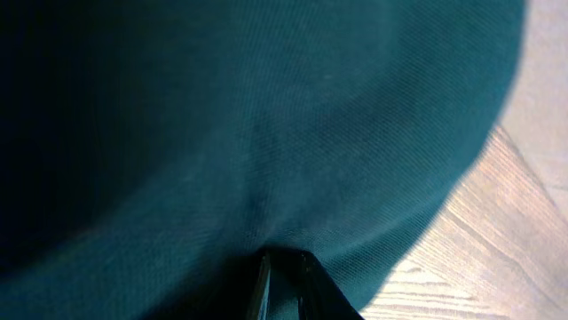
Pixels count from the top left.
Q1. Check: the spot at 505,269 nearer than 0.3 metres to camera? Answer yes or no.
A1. No.

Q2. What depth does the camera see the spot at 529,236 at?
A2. Around 57.0 centimetres.

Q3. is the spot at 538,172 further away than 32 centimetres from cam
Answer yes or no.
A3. Yes.

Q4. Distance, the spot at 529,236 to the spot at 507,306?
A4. Around 14.4 centimetres.

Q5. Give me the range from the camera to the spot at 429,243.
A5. Around 39.7 centimetres.

